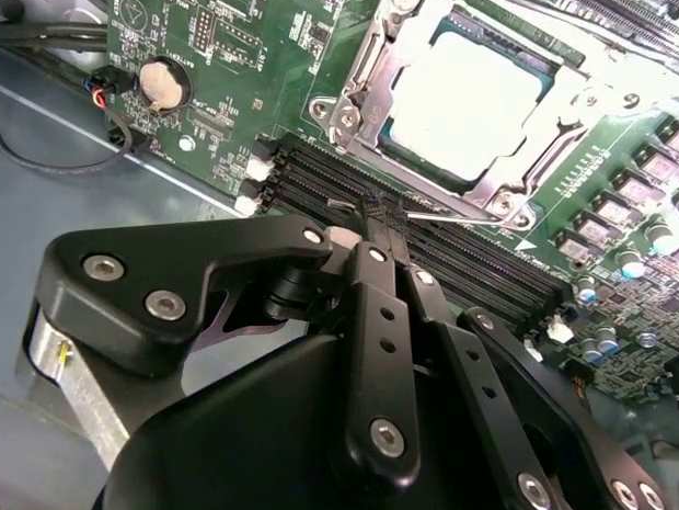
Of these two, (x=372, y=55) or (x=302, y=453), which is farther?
(x=372, y=55)

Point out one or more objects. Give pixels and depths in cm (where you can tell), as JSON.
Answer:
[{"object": "silvery metal cpu cover", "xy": [358, 103], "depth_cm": 16.4}, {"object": "thin silvery wire lever", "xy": [435, 216]}, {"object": "green motherboard", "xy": [244, 59], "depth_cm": 17.2}]

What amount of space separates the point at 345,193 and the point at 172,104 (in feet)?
0.276

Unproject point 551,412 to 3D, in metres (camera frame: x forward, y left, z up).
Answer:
(0.094, -0.046, -0.035)

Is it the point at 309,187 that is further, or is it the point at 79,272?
the point at 309,187

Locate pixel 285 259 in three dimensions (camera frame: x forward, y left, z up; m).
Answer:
(0.103, 0.013, -0.001)

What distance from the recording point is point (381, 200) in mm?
162

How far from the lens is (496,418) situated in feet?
0.250

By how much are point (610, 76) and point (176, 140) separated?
0.177 meters

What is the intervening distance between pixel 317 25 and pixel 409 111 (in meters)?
0.045

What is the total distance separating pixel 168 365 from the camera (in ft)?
0.231

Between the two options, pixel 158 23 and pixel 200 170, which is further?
pixel 200 170

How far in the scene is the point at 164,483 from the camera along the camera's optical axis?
5.1 centimetres

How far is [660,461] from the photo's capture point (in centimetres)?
17.0

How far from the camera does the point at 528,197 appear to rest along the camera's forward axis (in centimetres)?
16.8

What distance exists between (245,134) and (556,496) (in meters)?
0.171

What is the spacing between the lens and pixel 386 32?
148 millimetres

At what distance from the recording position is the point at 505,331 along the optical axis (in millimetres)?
119
